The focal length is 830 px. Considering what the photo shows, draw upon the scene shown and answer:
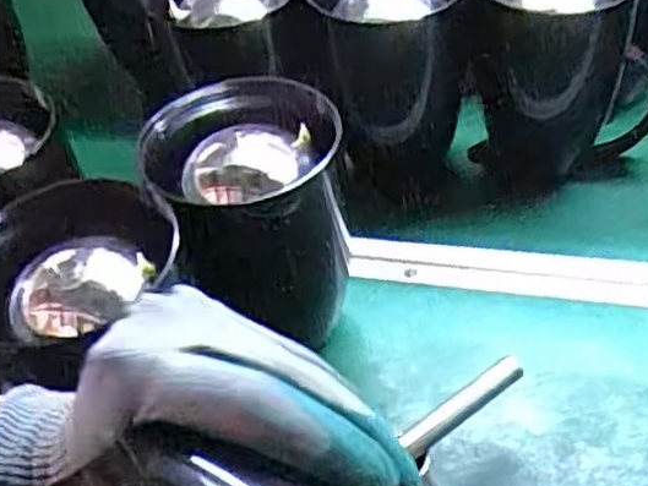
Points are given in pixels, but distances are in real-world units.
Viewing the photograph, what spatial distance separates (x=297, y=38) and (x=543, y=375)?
0.318m

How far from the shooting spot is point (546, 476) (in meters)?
0.541

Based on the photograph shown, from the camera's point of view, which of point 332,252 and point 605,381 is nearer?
point 332,252

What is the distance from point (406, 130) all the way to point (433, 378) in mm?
243

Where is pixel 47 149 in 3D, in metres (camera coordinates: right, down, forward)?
(-0.185, -0.061, 0.590)

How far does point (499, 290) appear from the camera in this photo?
0.676 metres

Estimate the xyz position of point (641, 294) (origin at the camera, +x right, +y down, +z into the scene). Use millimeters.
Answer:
(262, 42, 659)

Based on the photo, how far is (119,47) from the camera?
2.672 feet

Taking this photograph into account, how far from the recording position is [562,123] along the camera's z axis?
2.446 feet

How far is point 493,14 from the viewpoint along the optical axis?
648 millimetres

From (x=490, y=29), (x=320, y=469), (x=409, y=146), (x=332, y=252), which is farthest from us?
(x=409, y=146)

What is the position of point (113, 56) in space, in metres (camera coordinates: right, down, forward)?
(-0.199, -0.176, 0.836)

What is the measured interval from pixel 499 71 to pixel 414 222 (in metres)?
0.185

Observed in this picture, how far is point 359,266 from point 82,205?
9.93 inches

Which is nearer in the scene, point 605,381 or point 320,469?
point 320,469

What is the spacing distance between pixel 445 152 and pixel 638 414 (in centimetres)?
31.4

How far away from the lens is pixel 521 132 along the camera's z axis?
2.480 ft

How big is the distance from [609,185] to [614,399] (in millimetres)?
238

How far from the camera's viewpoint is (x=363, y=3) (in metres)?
0.684

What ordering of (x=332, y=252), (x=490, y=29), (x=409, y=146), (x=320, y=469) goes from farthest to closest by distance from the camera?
(x=409, y=146) > (x=490, y=29) > (x=332, y=252) > (x=320, y=469)

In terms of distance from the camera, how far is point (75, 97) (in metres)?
0.929

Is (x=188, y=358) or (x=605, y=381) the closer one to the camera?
(x=188, y=358)

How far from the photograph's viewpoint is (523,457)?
55.4cm
